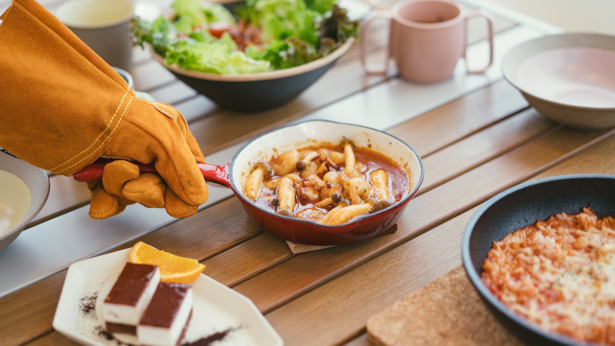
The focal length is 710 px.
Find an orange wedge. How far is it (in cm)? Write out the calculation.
Location: (166, 264)
Opposite edges: (130, 250), (198, 275)
Apparent span = √((198 - 130)² + (275 - 250)²) = 72 px
Actual span ≈ 5.7 cm
Distance from the camera = focal length × actual span / apparent span = 710 × 5.7 / 72 = 56.2 cm
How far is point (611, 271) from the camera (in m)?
0.521
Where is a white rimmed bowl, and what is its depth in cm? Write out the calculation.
Location: (257, 83)
Opposite edges: (183, 81), (349, 48)
Apparent span = √((349 - 183)² + (81 - 48)²) = 169 px
Actual span ≈ 17.9 cm
Distance from the camera = focal length × actual span / apparent span = 710 × 17.9 / 169 = 75.2 cm
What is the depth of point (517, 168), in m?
0.688
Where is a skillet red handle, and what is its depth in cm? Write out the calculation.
Location: (149, 168)
Opposite edges: (74, 174), (227, 173)
Apparent span = √((227 - 74)² + (174 - 173)²) = 153 px
Actual span ≈ 12.7 cm
Distance from the camera = focal length × actual span / apparent span = 710 × 12.7 / 153 = 58.9 cm
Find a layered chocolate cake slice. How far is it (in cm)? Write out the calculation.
Location: (130, 297)
Opposite edges: (111, 332), (147, 264)
Apparent span = √((147 - 111)² + (332 - 264)²) = 77 px
Actual span ≈ 5.6 cm
Distance from the camera = focal length × actual span / apparent span = 710 × 5.6 / 77 = 51.6 cm
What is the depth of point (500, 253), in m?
0.543
